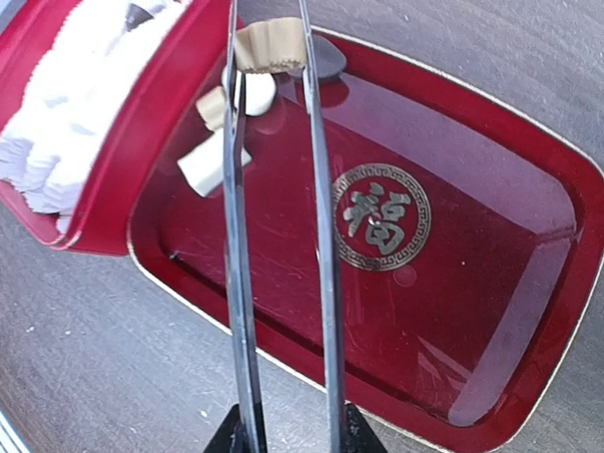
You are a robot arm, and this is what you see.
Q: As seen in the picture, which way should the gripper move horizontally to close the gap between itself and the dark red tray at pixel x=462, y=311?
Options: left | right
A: right
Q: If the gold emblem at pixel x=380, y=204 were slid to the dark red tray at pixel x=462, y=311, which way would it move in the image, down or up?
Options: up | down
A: down
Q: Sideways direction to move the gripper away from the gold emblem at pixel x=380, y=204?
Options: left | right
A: left
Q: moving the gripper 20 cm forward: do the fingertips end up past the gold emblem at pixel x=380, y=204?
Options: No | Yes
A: Yes
